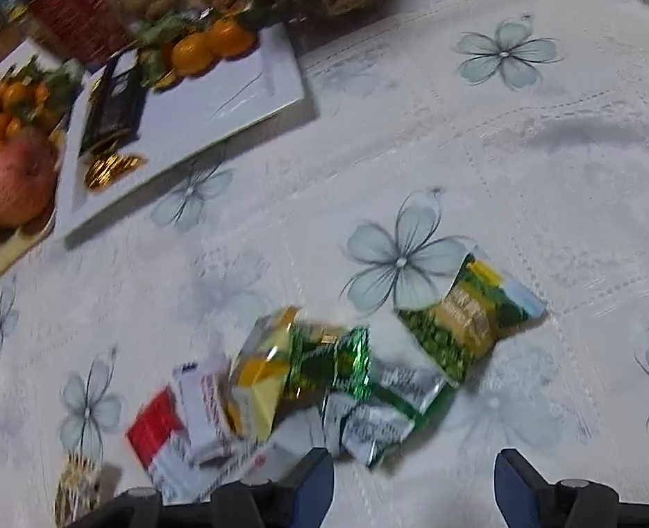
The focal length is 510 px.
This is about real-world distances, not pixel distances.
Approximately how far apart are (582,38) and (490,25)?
71 mm

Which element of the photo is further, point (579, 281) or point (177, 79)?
point (177, 79)

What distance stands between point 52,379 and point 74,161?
0.20 m

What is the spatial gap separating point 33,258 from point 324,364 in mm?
341

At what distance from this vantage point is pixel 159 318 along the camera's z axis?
350 millimetres

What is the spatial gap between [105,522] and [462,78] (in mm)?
342

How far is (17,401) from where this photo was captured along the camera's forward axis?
15.06 inches

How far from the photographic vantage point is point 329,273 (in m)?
0.31

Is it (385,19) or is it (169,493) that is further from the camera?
(385,19)

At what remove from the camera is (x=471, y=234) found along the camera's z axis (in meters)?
0.29

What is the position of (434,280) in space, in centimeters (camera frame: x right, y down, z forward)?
(6.1, 0.9, 28.3)

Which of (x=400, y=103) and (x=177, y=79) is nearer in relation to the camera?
(x=400, y=103)

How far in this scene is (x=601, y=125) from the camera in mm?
284

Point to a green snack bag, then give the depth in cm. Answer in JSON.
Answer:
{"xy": [468, 316], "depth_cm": 23.9}

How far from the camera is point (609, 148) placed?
0.905 feet

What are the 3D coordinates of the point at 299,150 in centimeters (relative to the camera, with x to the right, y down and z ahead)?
(-1.9, -8.0, 36.3)

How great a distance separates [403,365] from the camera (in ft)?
0.87

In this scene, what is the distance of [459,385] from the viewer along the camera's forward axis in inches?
9.93
